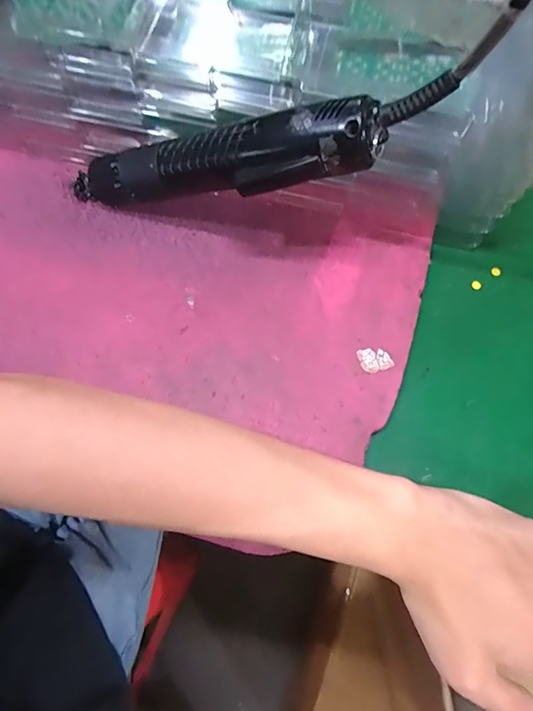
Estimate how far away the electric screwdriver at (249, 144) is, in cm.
27.6
